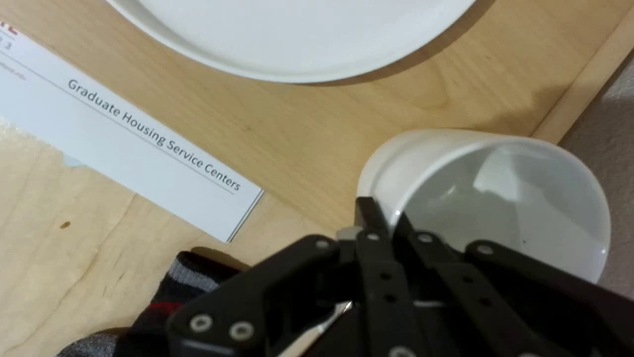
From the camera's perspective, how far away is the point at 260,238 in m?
0.270

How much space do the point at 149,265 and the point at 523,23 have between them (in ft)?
0.966

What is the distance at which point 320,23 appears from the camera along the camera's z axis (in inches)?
7.91

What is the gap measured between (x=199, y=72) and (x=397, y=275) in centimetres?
16.4

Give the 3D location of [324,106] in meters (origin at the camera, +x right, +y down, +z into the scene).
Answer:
(0.004, -0.045, 0.219)

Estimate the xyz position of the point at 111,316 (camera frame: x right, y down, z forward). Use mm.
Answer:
(-151, 100, 268)

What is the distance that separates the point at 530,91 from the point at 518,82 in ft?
0.034

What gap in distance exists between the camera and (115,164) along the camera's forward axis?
241 mm

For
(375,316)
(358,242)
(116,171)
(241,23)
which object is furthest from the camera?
(116,171)

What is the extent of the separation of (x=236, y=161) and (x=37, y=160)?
0.133 m

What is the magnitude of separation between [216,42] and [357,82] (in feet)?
0.271

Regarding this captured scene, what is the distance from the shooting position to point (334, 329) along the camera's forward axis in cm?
8.8

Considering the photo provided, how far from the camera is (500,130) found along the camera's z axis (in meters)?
0.234

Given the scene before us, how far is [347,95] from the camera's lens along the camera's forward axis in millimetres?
219

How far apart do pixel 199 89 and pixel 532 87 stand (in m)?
0.205

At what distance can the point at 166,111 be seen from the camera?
21.0 cm

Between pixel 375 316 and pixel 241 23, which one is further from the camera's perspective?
pixel 241 23

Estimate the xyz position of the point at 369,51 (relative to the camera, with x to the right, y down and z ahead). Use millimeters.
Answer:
(30, -73, 205)

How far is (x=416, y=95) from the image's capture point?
0.223 metres

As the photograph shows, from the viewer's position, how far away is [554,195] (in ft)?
0.589

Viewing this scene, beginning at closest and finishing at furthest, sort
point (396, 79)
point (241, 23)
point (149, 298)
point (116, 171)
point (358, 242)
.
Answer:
point (358, 242)
point (241, 23)
point (396, 79)
point (116, 171)
point (149, 298)
